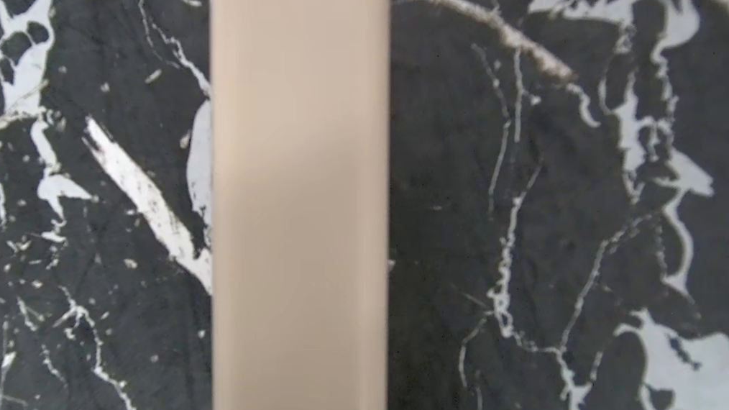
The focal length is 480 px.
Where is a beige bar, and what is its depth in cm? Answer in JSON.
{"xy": [276, 353], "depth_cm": 7.0}
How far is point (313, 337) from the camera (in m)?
0.069
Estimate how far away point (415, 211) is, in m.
0.103
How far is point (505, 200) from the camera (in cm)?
10.0
